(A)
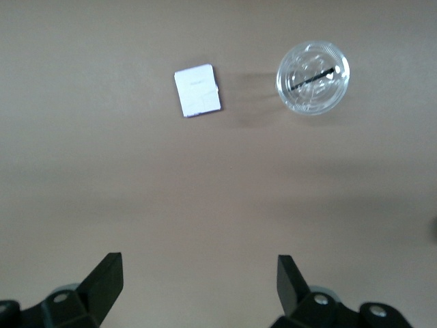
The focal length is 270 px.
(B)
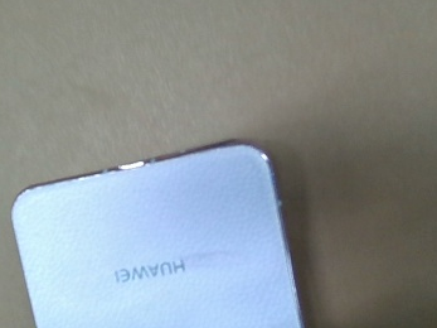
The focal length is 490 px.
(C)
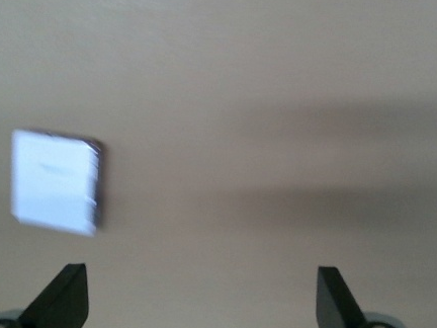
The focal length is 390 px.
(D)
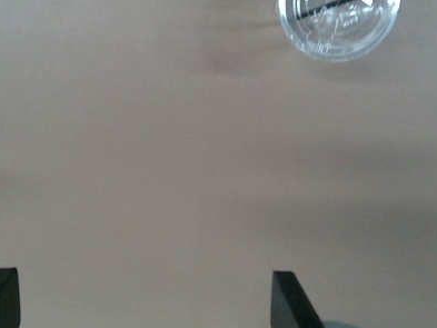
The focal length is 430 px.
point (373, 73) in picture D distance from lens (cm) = 50.8
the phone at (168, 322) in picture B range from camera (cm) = 13.8
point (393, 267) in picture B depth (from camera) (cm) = 14.1
